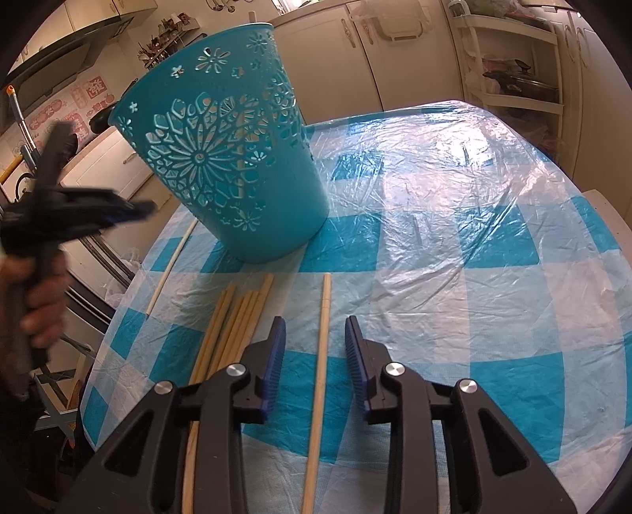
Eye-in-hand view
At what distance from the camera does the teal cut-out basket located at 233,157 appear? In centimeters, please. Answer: about 12.1 cm
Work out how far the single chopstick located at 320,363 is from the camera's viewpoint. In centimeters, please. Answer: about 12.2 cm
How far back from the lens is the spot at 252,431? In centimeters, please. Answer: about 10.7 cm
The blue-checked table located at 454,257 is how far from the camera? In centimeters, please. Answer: about 13.2 cm
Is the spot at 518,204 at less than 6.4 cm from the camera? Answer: no
